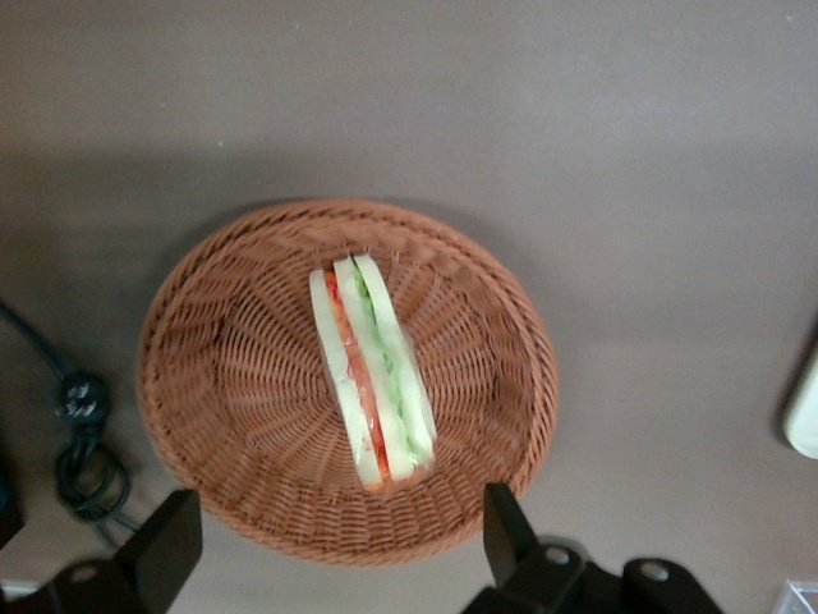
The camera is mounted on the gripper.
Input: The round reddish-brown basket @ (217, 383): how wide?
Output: Best guess: 0.287 meters.
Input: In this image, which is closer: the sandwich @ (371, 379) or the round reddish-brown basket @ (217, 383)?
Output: It looks like the sandwich is nearer.
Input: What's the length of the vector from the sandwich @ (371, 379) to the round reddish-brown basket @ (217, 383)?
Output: 0.161 meters
